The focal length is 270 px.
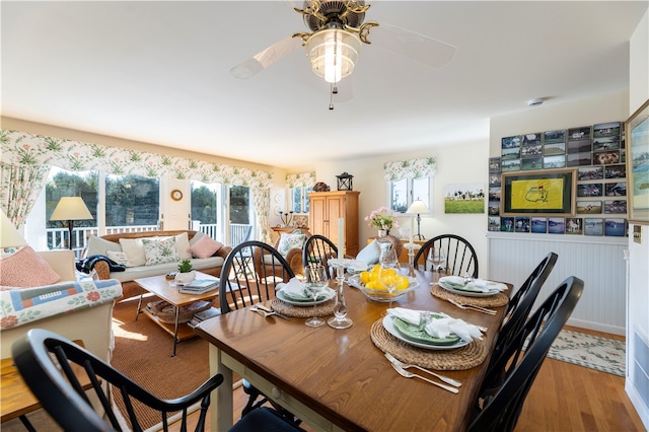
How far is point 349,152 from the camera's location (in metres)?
5.01

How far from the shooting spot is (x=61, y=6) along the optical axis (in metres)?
1.52

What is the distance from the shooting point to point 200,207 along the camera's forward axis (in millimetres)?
5289

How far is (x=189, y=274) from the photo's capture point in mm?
2832

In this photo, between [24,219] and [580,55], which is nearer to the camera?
[580,55]

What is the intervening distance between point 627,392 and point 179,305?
3.31m

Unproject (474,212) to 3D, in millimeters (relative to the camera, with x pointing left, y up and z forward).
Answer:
(-2355, 56, 4246)

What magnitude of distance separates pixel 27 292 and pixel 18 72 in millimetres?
2081

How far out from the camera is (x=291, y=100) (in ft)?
8.97

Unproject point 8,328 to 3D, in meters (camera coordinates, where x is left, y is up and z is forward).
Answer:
(1.39, -0.49, 1.19)

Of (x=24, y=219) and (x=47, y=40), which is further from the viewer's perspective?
(x=24, y=219)

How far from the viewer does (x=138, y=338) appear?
8.28ft

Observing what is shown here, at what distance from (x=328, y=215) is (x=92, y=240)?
11.9ft

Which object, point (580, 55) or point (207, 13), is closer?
point (207, 13)

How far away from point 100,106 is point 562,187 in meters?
4.94

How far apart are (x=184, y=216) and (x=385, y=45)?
475cm

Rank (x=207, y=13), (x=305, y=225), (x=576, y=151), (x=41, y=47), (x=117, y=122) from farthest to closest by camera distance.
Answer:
1. (x=305, y=225)
2. (x=117, y=122)
3. (x=576, y=151)
4. (x=41, y=47)
5. (x=207, y=13)

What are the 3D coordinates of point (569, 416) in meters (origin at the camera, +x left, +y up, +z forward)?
(-1.49, -1.21, 1.64)

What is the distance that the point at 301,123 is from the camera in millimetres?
3416

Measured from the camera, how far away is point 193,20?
1622mm

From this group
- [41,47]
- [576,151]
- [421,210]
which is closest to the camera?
[41,47]

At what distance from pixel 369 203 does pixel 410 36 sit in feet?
14.1

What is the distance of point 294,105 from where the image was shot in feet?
9.39
